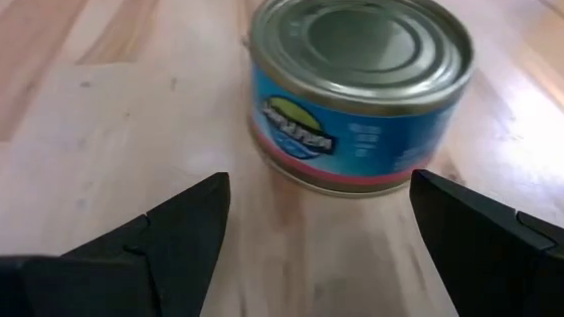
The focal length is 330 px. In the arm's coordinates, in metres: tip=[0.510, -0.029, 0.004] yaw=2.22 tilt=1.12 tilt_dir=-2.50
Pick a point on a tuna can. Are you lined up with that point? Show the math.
Tuna can: at (362, 49)
Where the gripper would land if lowered vertically: (326, 207)
Gap right in the picture ≈ 0.011 m
Gap up in the picture ≈ 0.032 m
Picture right, in the arm's axes = (cos(yaw), sin(yaw)) = (cos(2.22), sin(2.22)) = (-0.605, 0.797)
Picture up, in the arm's axes = (-sin(yaw), cos(yaw)) = (-0.797, -0.605)
Move = gap right × picture right + gap up × picture up = 0.011 × (-0.605, 0.797) + 0.032 × (-0.797, -0.605) = (-0.032, -0.011) m
Target = tip + move = (0.510, -0.029) + (-0.032, -0.011) = (0.478, -0.040) m
Distance to move = √((-0.032)² + (-0.011)²) = 0.034 m
Lined up (within 0.02 m)? 0.034 ≥ 0.02, so no
